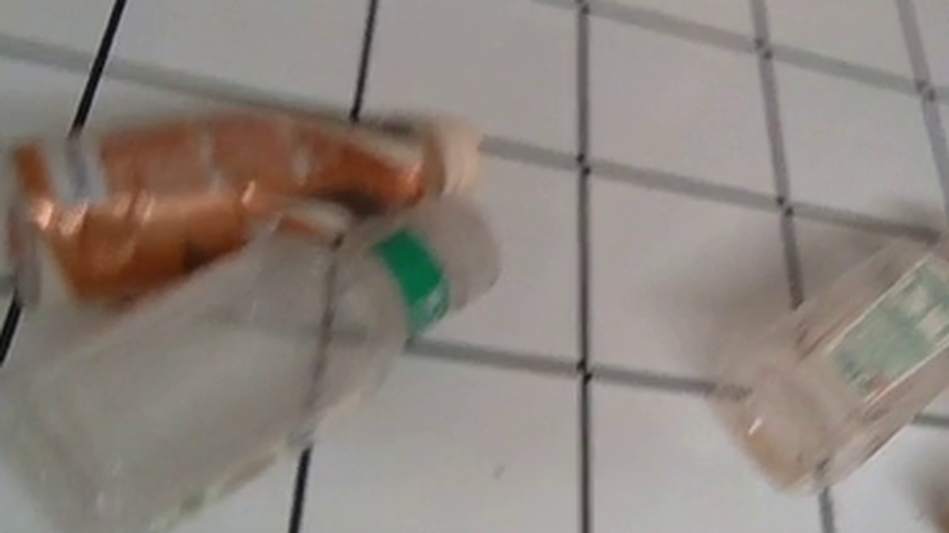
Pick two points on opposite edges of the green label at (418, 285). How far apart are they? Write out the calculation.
True span: about 3.3 cm
Edge pixels: (396, 233), (434, 322)
Span in pixels = sqrt((434 - 396)^2 + (322 - 233)^2) = 97 px
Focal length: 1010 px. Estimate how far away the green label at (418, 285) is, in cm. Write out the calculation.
Depth = focal length * true span / span in pixels = 1010 * 3.3 / 97 = 34.4 cm
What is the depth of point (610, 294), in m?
0.414
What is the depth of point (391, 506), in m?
0.339
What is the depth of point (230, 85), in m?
0.405
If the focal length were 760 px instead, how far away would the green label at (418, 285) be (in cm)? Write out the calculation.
Depth = focal length * true span / span in pixels = 760 * 3.3 / 97 = 25.9 cm
